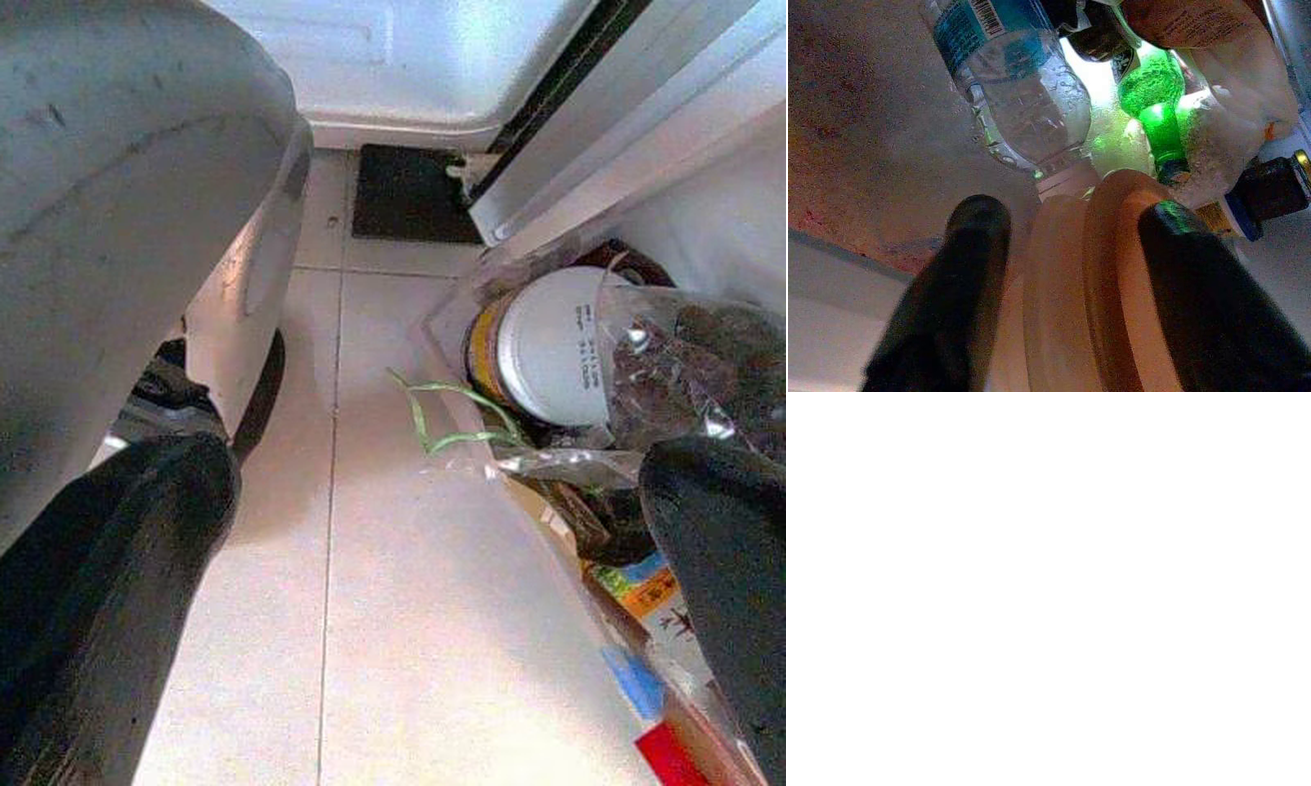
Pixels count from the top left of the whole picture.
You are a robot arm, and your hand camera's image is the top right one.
depth to the surface at (1107, 20): 25.9 centimeters
lens-to-surface at (1102, 215) distance: 10.0 centimeters
the surface at (1212, 37) distance from lens: 24.8 centimeters
the green bottle at (1152, 98) observed depth: 30.9 centimeters
